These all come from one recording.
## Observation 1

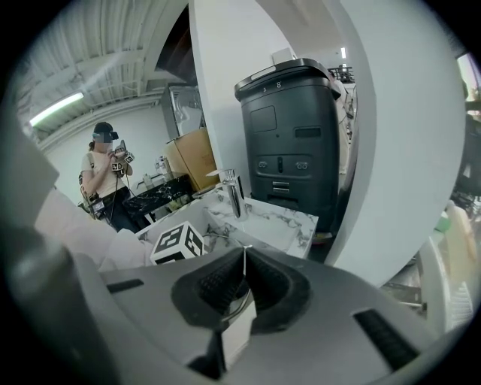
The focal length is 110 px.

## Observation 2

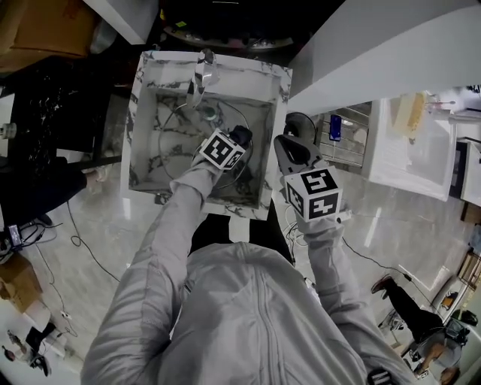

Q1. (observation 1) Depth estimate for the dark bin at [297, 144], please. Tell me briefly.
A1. 19.3 in.

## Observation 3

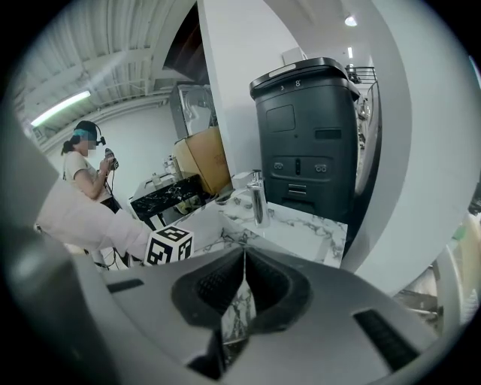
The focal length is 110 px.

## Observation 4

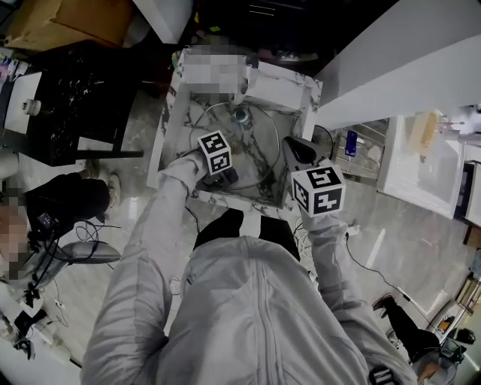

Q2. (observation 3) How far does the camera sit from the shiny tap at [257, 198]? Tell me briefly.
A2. Approximately 11.6 in.

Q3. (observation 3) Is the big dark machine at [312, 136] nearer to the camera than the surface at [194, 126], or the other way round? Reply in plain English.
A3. The big dark machine at [312, 136], by the look of it.

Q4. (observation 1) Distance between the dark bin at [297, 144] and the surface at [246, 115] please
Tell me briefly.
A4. About 13.7 in.

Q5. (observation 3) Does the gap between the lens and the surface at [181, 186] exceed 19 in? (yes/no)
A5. yes

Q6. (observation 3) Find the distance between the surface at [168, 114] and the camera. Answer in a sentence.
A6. I'd estimate 95.2 in.

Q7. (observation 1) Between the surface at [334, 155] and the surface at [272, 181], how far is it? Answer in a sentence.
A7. It comes to 14.5 in.

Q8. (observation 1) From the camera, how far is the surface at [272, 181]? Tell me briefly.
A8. 26.5 in.

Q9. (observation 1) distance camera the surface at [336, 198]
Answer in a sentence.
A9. The depth is 21.9 in.

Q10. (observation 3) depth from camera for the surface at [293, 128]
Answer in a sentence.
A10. I'd estimate 18.9 in.

